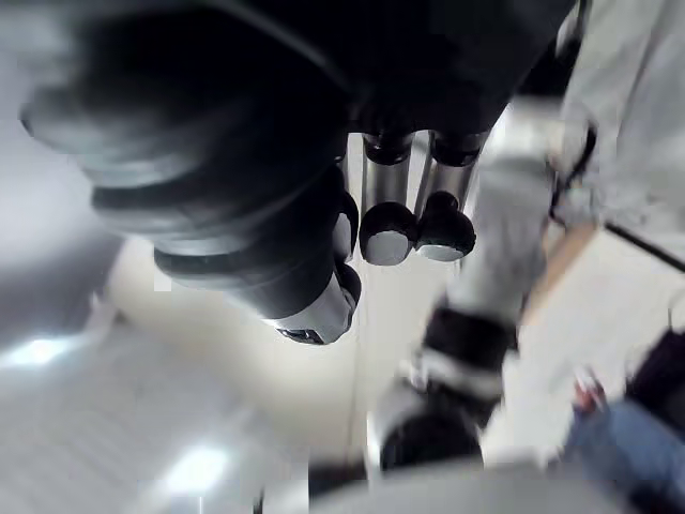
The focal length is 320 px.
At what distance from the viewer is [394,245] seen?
0.433 ft

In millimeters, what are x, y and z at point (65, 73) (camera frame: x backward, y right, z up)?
(-45, -38, 28)

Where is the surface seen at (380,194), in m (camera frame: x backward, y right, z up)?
(-0.148, 0.021, 0.035)

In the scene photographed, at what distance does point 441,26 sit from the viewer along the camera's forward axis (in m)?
0.060

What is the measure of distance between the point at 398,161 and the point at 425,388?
19.6 cm

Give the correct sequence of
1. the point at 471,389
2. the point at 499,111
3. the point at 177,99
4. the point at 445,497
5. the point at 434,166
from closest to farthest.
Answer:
the point at 177,99 < the point at 499,111 < the point at 434,166 < the point at 445,497 < the point at 471,389

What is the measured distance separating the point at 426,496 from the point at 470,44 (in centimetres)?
22.9

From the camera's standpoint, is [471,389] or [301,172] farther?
[471,389]

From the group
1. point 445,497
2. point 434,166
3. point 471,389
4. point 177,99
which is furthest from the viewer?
point 471,389

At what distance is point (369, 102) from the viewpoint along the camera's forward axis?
7.3cm

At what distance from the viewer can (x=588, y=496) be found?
0.194 m

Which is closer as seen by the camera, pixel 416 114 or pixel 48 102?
pixel 48 102

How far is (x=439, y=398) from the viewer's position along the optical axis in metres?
0.261

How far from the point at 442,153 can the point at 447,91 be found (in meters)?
0.054

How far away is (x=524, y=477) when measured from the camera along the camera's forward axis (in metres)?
0.207

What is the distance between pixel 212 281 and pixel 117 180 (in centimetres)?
3.1

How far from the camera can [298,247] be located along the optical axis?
2.72 inches

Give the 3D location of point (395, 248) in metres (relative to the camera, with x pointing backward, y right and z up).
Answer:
(-0.134, 0.025, 0.009)

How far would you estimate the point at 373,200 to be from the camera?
15.0cm

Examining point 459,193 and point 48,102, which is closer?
point 48,102

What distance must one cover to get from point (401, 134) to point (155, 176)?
8.9cm

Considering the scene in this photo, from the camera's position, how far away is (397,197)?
0.151 m
